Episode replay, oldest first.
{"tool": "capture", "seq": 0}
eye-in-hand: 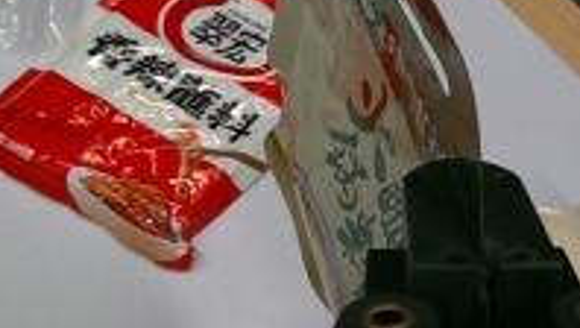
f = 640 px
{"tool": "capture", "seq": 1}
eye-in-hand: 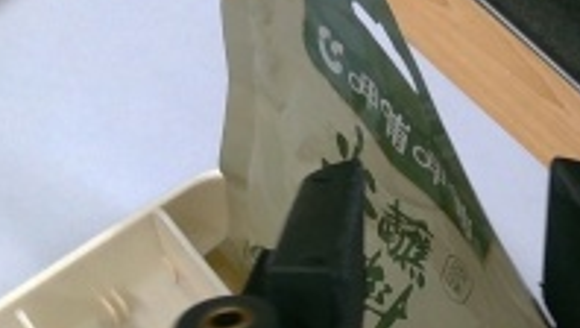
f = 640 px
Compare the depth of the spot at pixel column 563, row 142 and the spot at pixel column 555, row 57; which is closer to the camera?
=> the spot at pixel column 563, row 142
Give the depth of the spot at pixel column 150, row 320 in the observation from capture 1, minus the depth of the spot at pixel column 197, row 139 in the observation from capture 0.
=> -126 millimeters
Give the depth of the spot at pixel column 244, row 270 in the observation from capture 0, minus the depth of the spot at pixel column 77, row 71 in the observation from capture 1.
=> 46 millimeters
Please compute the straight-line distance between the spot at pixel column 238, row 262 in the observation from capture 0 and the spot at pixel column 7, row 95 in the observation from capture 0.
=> 163 millimeters
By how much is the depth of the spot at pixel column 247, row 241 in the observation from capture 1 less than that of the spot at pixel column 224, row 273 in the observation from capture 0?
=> 129 millimeters
